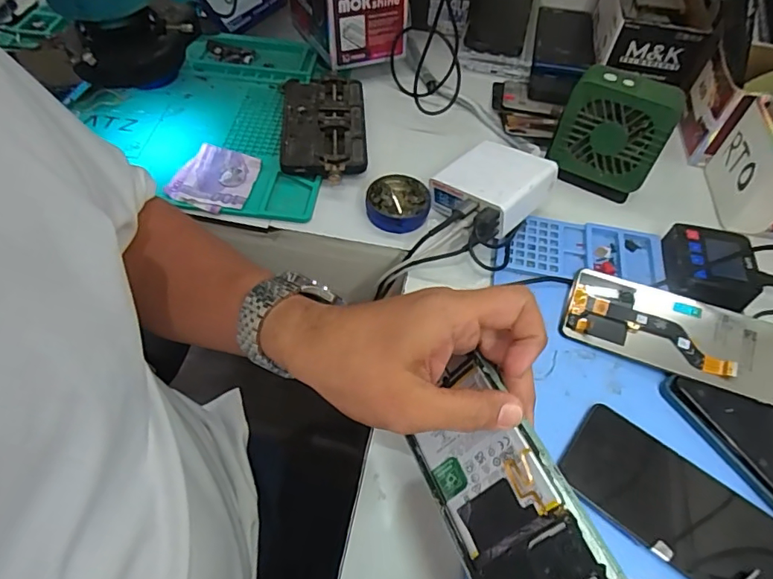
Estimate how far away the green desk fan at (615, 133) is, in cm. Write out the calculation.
Opposite edges: (639, 75), (589, 192)
Physical span ≈ 12.6 cm
Span in the image = √((639 - 589)² + (192 - 75)²) = 127 px
Focal length ≈ 500 px
Depth = focal length · physical span / span in the image = 500 · 12.6 / 127 = 49.6 cm
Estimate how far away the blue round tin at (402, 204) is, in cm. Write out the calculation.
Opposite edges: (365, 203), (431, 203)
Physical span ≈ 6.6 cm
Span in the image = 431 - 365 = 66 px
Depth = focal length · physical span / span in the image = 500 · 6.6 / 66 = 50.0 cm
